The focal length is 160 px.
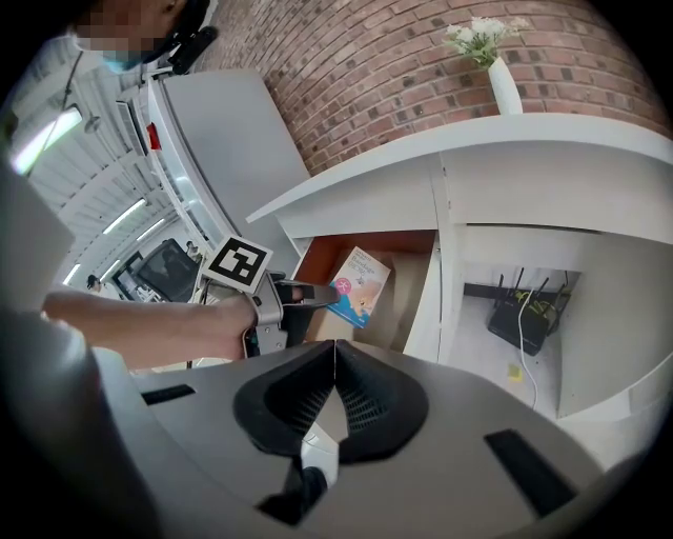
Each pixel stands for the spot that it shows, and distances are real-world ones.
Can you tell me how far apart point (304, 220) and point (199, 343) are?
0.24 m

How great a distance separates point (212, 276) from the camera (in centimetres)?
15.0

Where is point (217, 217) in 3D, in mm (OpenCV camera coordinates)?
(-444, -188, 503)

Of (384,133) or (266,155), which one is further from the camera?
(266,155)

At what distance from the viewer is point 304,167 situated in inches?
30.49

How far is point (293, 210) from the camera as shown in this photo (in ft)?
0.90

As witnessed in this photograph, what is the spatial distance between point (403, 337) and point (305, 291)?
187 mm

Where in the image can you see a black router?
(509, 322)

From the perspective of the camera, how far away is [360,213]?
0.20 metres

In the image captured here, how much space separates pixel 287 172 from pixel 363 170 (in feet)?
2.53

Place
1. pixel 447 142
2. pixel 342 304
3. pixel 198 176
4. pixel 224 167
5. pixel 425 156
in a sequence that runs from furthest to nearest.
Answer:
pixel 224 167 > pixel 198 176 > pixel 342 304 > pixel 425 156 > pixel 447 142

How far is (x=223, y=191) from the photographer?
0.51 metres

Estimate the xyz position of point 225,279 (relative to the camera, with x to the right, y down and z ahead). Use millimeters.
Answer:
(-120, 13, 154)

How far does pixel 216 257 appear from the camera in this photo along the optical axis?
0.16 m

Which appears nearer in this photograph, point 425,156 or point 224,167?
point 425,156

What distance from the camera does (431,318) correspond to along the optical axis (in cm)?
18.9

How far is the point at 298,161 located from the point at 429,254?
2.631 feet

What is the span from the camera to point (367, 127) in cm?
53.6
